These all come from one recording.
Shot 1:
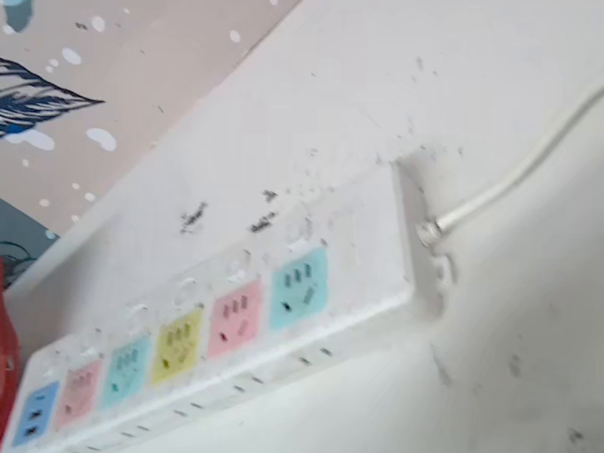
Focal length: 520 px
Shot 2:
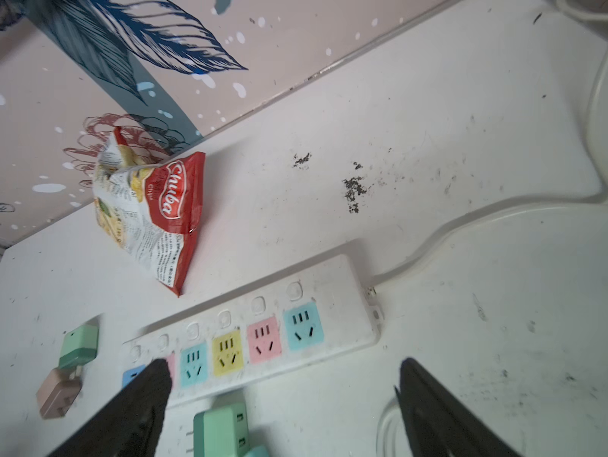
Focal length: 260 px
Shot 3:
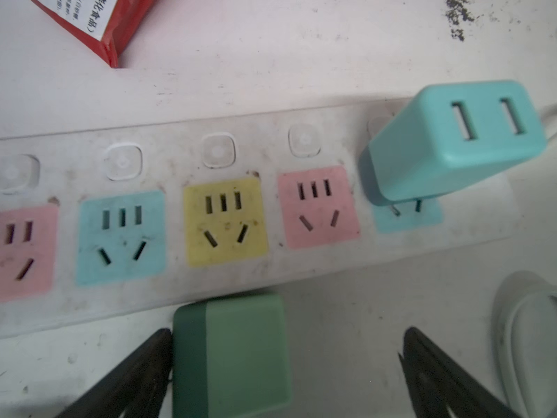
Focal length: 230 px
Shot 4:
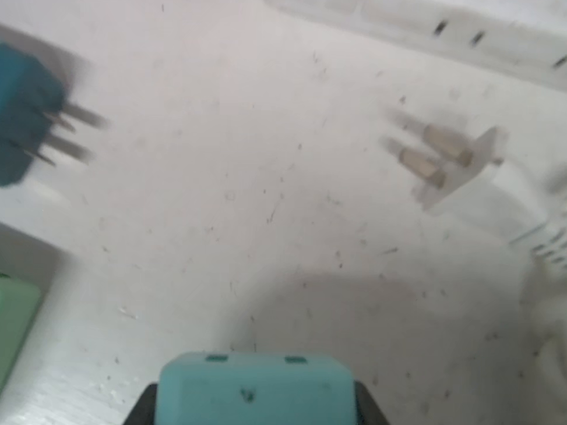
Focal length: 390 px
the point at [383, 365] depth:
13.4 cm
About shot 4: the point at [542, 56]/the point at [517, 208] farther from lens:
The point at [542, 56]
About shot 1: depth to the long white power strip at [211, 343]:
28.2 cm
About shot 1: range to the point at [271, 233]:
29.7 cm
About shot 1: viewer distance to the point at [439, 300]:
23.7 cm
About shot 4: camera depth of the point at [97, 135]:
13.9 cm
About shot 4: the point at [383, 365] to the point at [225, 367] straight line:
7.1 cm
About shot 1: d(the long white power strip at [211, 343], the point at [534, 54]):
22.5 cm
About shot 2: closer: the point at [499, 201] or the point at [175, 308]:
The point at [499, 201]
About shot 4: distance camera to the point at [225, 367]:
8.1 cm
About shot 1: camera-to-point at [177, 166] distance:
48.2 cm
